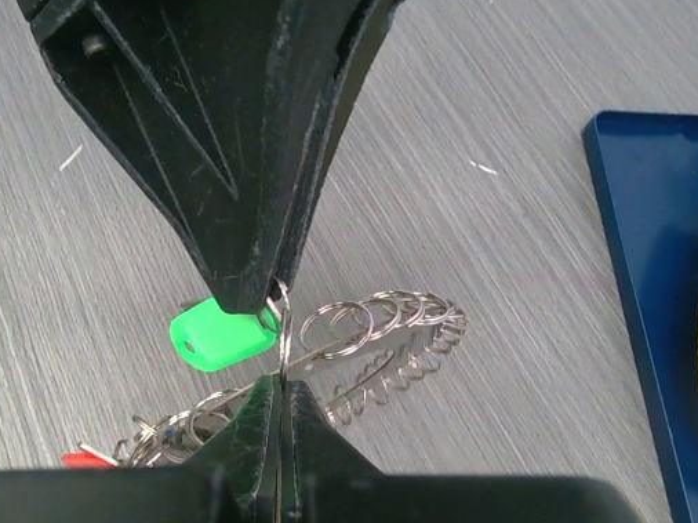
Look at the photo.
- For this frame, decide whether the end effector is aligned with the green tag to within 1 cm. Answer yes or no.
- No
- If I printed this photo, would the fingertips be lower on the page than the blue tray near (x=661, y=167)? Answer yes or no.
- Yes.
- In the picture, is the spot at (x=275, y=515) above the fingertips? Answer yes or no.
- No.
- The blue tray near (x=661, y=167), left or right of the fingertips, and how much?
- Best guess: 28.7 cm to the right.
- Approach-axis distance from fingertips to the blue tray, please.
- Looks like 27.9 cm.
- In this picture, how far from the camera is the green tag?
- Approximately 16.5 cm.
